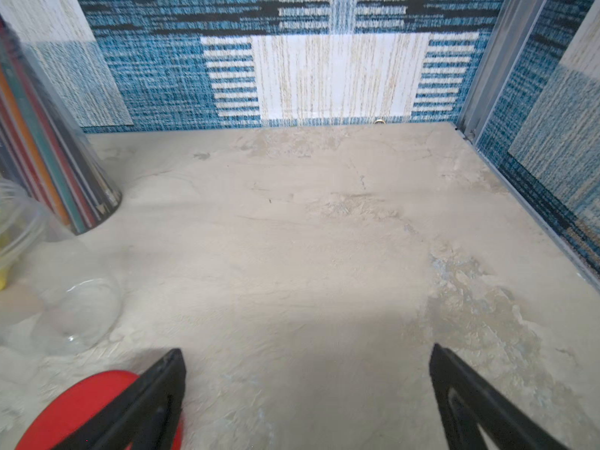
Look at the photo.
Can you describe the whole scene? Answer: A pale, worn-looking surface fills most of the view, with blue and white patterned material behind it and to the right. On the left are a striped, multicoloured cylindrical object, a clear plastic container and a round red object. Two dark gripper fingers reach in from the bottom edge.
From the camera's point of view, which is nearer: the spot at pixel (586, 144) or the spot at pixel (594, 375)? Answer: the spot at pixel (594, 375)
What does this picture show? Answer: It shows a mostly empty, pale, mottled surface seen between two dark gripper fingers, with a few objects along the left side.
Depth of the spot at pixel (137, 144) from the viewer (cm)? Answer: 36.9 centimeters
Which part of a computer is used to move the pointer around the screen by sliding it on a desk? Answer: A mouse is used to move the pointer.
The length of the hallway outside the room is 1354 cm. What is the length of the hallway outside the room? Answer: The hallway is 1354 cm long.
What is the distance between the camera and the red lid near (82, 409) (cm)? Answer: 14.4 centimeters
